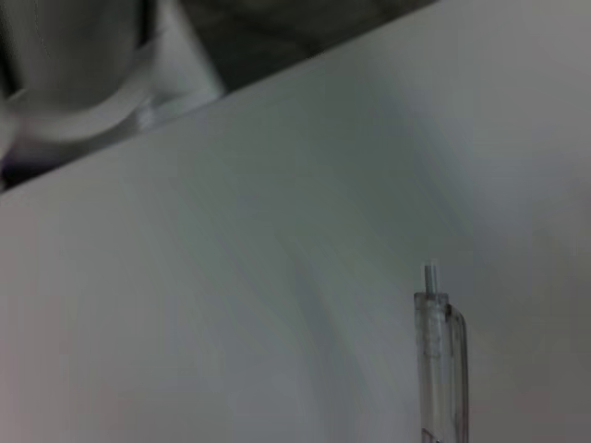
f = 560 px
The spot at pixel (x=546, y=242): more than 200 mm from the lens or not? Yes
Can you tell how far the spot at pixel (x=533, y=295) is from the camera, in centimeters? Approximately 31.0 cm.
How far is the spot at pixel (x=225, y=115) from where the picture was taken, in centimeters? 28.7 cm or so.
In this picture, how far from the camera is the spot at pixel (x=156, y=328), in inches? Around 9.9 in.
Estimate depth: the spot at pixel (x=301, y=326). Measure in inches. Looks like 10.7 in.
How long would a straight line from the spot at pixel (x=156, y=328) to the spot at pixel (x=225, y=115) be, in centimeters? Straight line: 11.1 cm.
